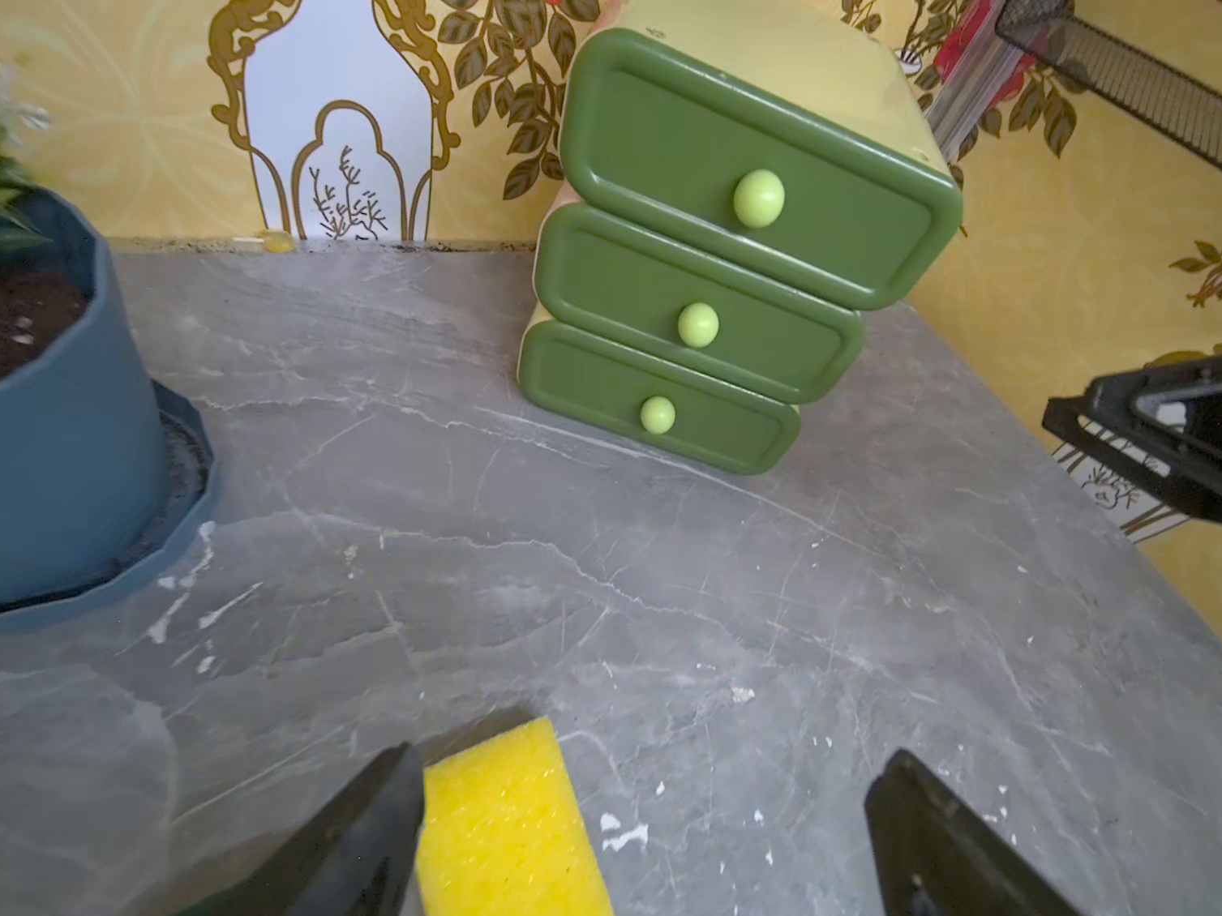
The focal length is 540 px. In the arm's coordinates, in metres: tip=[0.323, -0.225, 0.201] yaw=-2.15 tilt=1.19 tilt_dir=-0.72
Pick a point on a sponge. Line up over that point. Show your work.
Sponge: at (516, 900)
Where the gripper would land: (502, 882)
Gap right in the image ≈ 0.006 m
Gap up in the image ≈ -0.005 m
Image right, in the arm's axes = (cos(yaw), sin(yaw)) = (cos(-2.15), sin(-2.15)) = (-0.547, -0.837)
Image up, in the arm's axes = (-sin(yaw), cos(yaw)) = (0.837, -0.547)
Move = gap right * image right + gap up * image up = 0.006 * (-0.547, -0.837) + (-0.005) * (0.837, -0.547) = (-0.007, -0.002) m
New position = tip + move = (0.323, -0.225) + (-0.007, -0.002) = (0.316, -0.227) m
Length of the move = sqrt((-0.007)^2 + (-0.002)^2) = 0.007 m
Lined up before moving (within 0.02 m)? 0.007 < 0.02, so yes
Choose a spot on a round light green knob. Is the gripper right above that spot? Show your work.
Round light green knob: at (759, 190)
Where the gripper would land: (502, 882)
Gap right in the image ≈ 0.057 m
Gap up in the image ≈ 0.232 m
Image right, in the arm's axes = (cos(yaw), sin(yaw)) = (cos(-2.15), sin(-2.15)) = (-0.547, -0.837)
Image up, in the arm's axes = (-sin(yaw), cos(yaw)) = (0.837, -0.547)
Move = gap right * image right + gap up * image up = 0.057 * (-0.547, -0.837) + 0.232 * (0.837, -0.547) = (0.163, -0.175) m
New position = tip + move = (0.323, -0.225) + (0.163, -0.175) = (0.486, -0.400) m
Length of the move = sqrt(0.163^2 + (-0.175)^2) = 0.239 m
Lined up (within 0.02 m)? 0.239 >= 0.02, so no
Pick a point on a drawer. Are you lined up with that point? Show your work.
Drawer: at (586, 376)
Where the gripper would land: (502, 882)
Gap right in the image ≈ 0.012 m
Gap up in the image ≈ 0.261 m
Image right, in the arm's axes = (cos(yaw), sin(yaw)) = (cos(-2.15), sin(-2.15)) = (-0.547, -0.837)
Image up, in the arm's axes = (-sin(yaw), cos(yaw)) = (0.837, -0.547)
Move = gap right * image right + gap up * image up = 0.012 * (-0.547, -0.837) + 0.261 * (0.837, -0.547) = (0.212, -0.153) m
New position = tip + move = (0.323, -0.225) + (0.212, -0.153) = (0.535, -0.378) m
Length of the move = sqrt(0.212^2 + (-0.153)^2) = 0.261 m
Lined up (within 0.02 m)? 0.261 >= 0.02, so no
